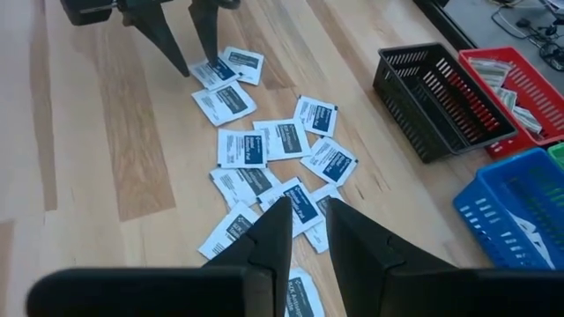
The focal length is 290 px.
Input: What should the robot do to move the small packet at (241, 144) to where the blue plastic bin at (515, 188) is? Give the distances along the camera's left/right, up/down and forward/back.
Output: 0.324m right, 0.051m down, 0.042m forward
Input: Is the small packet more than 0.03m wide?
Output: yes
